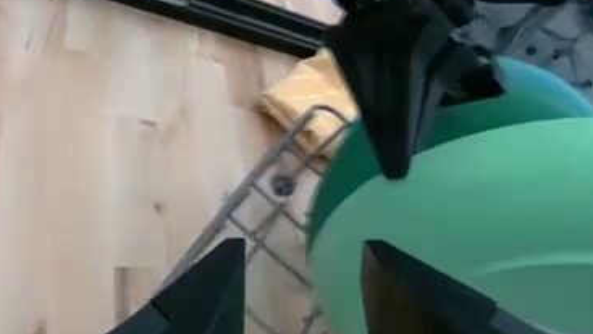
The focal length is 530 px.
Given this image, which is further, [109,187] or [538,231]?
[109,187]

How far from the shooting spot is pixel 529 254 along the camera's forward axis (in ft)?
0.76

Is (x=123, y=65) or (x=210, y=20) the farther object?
(x=210, y=20)

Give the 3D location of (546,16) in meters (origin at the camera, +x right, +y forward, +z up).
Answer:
(1.433, 3.106, 0.866)

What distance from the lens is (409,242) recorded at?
24.8 centimetres

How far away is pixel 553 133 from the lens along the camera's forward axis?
0.724ft

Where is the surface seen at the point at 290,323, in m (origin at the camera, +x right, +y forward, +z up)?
(-0.007, 0.440, -0.132)

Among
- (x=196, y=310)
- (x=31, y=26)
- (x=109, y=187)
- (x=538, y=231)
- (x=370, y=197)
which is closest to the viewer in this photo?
(x=196, y=310)

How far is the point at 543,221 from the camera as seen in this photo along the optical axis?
22.6 centimetres

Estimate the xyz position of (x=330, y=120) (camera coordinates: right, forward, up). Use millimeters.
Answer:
(37, 596, 53)

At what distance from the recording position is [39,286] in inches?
13.56

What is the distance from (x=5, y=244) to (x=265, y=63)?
15.33 inches

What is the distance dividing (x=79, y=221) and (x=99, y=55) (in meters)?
0.20

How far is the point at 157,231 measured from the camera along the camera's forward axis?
0.42 m

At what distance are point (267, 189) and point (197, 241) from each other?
0.11 m

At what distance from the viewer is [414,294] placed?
3.15 inches

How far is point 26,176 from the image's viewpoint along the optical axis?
0.39 meters

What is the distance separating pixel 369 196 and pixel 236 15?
0.46 m

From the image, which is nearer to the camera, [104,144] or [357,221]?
[357,221]

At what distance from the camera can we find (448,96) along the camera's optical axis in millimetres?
296

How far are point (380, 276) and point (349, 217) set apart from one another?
0.18m

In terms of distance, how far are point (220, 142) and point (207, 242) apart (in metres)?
0.12

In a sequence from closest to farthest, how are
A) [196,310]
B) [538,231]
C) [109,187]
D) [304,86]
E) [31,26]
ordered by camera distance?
[196,310] → [538,231] → [109,187] → [31,26] → [304,86]
